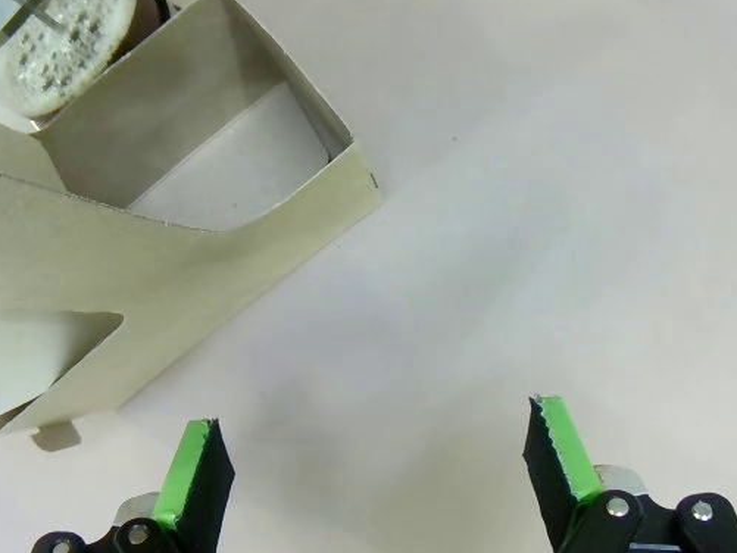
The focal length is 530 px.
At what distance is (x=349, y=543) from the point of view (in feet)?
0.771

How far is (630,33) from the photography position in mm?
235

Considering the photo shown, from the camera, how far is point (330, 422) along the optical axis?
0.241 meters

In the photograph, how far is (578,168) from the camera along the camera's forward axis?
9.21 inches

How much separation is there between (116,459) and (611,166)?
0.294 meters

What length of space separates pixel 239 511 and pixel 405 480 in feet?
0.280

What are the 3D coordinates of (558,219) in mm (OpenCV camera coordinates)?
(87, -26, 234)

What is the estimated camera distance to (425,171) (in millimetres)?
244

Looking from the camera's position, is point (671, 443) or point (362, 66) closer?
point (671, 443)

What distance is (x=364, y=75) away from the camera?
9.93 inches

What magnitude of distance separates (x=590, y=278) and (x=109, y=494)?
0.896 ft

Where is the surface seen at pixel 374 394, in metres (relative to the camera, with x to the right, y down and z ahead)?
(0.003, 0.054, 0.239)

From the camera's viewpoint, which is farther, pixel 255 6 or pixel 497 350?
pixel 255 6

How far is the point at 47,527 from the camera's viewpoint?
25.9 centimetres

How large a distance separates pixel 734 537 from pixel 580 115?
0.206m

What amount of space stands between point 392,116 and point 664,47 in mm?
150

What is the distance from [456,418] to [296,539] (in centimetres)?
9.9

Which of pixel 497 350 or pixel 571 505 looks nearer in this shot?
pixel 571 505

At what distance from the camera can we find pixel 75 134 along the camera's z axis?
19.8cm

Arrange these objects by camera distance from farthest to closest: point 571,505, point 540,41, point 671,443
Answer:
point 540,41 → point 671,443 → point 571,505

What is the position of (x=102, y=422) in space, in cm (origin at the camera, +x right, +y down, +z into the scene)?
(-14.5, 7.9, 25.8)

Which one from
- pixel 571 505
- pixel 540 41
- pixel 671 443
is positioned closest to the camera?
pixel 571 505

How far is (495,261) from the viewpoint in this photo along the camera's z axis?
0.237 metres
